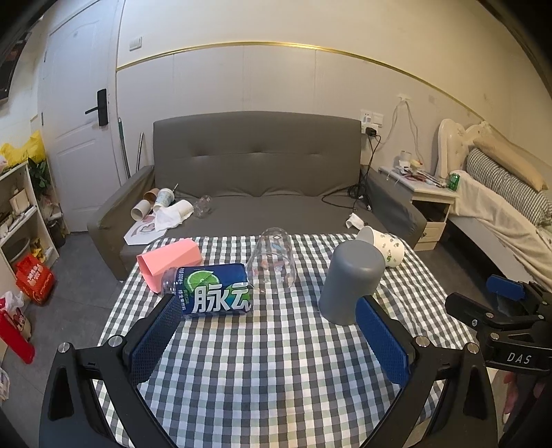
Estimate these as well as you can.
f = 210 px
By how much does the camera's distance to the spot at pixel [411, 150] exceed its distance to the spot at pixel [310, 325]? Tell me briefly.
0.901 metres behind.
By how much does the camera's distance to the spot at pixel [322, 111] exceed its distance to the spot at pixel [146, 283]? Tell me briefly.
0.723 metres behind.
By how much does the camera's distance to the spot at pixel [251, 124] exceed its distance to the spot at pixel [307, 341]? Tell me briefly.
0.730 metres behind.
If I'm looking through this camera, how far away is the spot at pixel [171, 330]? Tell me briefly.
It's about 0.091 metres away.
